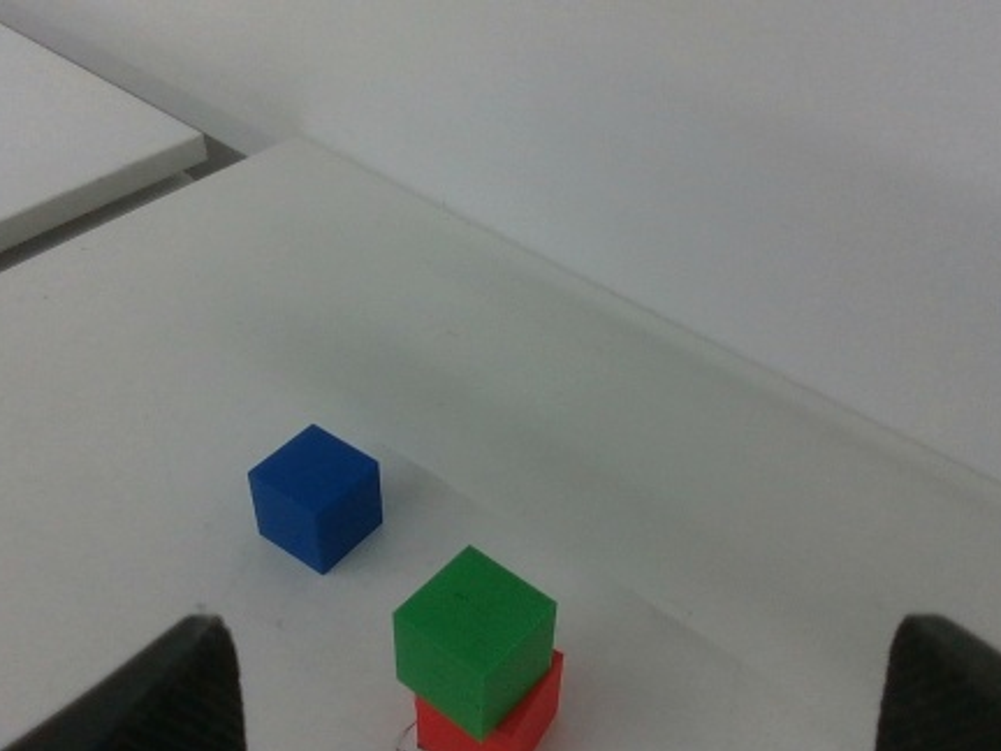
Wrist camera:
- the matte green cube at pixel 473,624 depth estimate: 43.3 cm
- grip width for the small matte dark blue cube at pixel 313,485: 7.1 cm
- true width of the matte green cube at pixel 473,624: 6.5 cm
